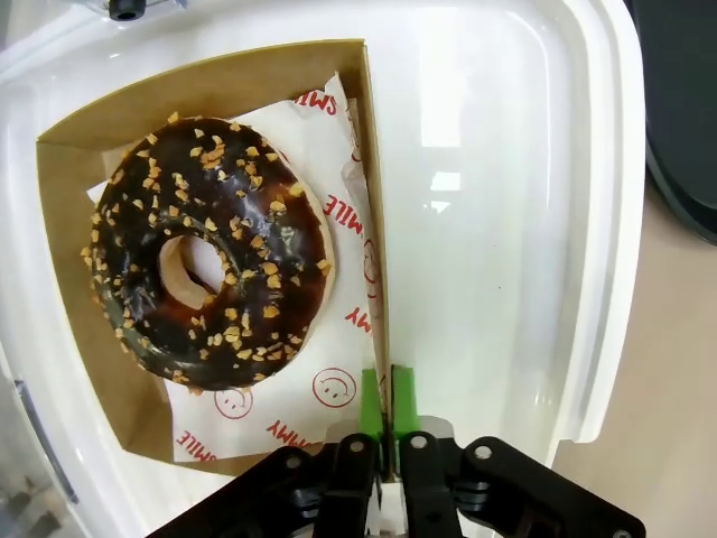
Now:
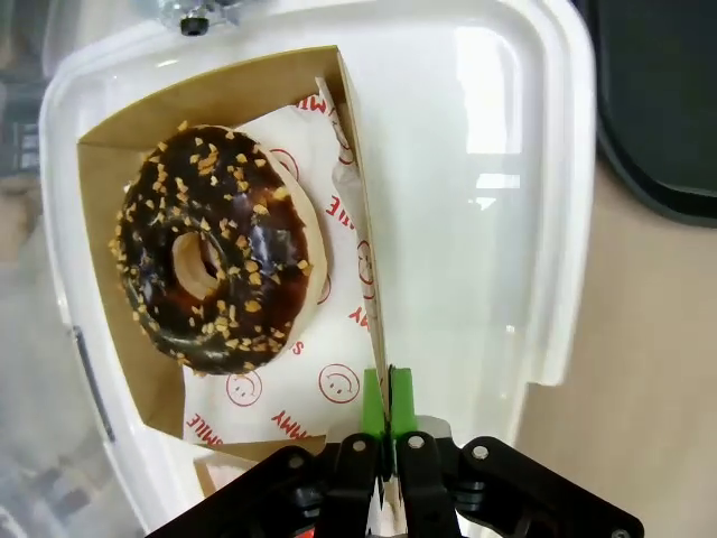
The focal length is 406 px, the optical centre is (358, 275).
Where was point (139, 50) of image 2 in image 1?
[68, 46]
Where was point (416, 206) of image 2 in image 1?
[422, 238]
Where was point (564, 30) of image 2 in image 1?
[609, 16]
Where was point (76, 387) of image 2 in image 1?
[27, 445]
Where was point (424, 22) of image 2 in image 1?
out of view
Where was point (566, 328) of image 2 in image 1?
[606, 381]
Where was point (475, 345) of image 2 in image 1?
[492, 400]
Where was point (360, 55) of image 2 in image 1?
hidden
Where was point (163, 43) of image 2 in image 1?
[94, 34]
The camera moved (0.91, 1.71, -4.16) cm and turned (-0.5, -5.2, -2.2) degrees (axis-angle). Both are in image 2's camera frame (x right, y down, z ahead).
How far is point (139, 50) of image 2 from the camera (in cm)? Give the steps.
Same point in image 1: (68, 46)
Lens distortion: too large to triangulate
Estimated depth ≈ 17.1 cm
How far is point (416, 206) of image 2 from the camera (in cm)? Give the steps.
Same point in image 1: (422, 238)
Lens distortion: small
With the camera's turn undone = (422, 238) rotated by (0.5, 5.2, 2.2) degrees = (462, 237)
Shift in x = 462 - 416 = 46 px
Pixels from centre = 462 - 358 = 104 px
Depth = (focal length * move right - pixels from centre * move ahead) / shift = (406 * 0.91 - 104 * (-4.16)) / 46 = (369.46 - (-432.64)) / 46 = 802.1 / 46 = 17.4 cm
